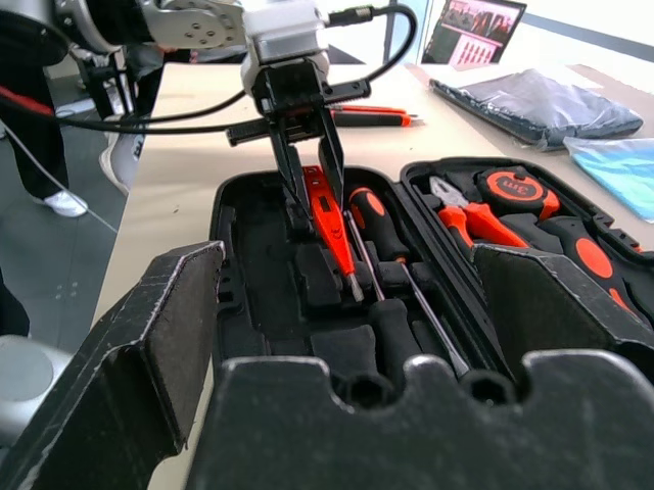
The actual distance between pixel x=423, y=163 and pixel x=445, y=83 is close to 28.6 cm.
Of pixel x=184, y=393 and pixel x=423, y=163, the camera is closer to pixel x=184, y=393.
The camera sees pixel x=288, y=268 at a depth of 27.4 cm.
The distance from the camera to pixel x=207, y=188 exceeds that to pixel x=355, y=225 by 7.1 cm.
Of the pair pixel x=445, y=83 and pixel x=582, y=216, the one farther out is pixel x=445, y=83.
Pixel x=184, y=393 and pixel x=582, y=216 are 33.9 cm apart.
distance from pixel x=288, y=268 to pixel x=355, y=225 is roughly 6.0 cm
